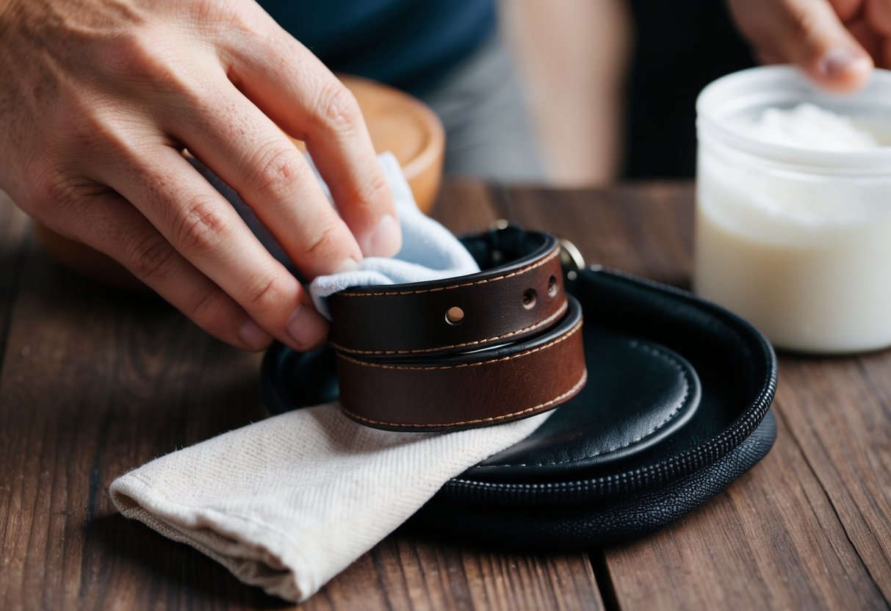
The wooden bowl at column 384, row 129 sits 0.611 meters from the camera.
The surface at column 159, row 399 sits 0.507 meters from the camera.
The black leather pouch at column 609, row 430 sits 0.438 meters from the camera.
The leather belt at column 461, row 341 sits 0.431 meters from the camera.
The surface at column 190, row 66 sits 0.447 meters from the camera.
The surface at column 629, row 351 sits 0.490 meters from the camera.
